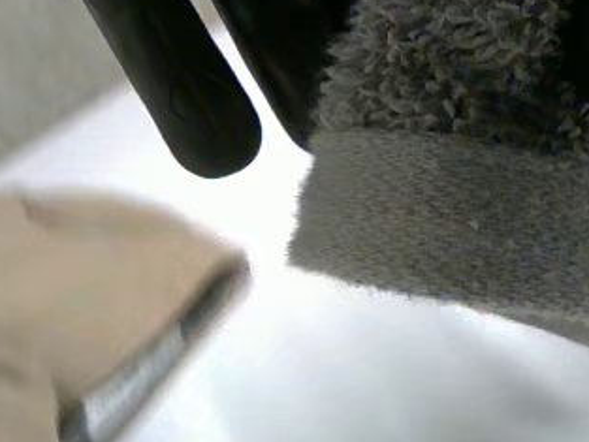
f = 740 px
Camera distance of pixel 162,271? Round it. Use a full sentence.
Relative to the camera, pixel 162,271 sits at a depth of 14 inches.
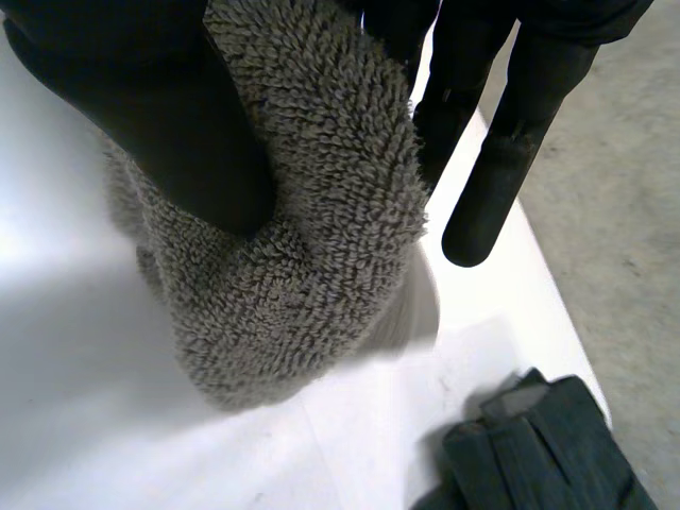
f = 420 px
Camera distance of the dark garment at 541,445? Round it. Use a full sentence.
Relative to the camera, the dark garment at 541,445 sits at a depth of 12 inches.
